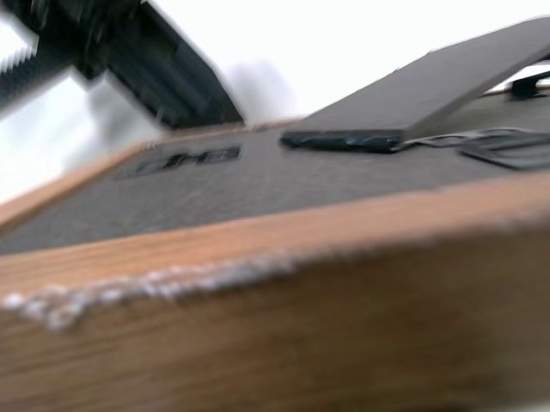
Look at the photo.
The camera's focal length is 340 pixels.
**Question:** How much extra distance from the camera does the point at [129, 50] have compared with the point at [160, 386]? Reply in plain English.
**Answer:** Estimated 83 millimetres.

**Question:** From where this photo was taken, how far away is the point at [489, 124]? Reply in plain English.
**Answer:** Maybe 81 millimetres.

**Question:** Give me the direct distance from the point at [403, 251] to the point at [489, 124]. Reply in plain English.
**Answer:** Around 64 millimetres.

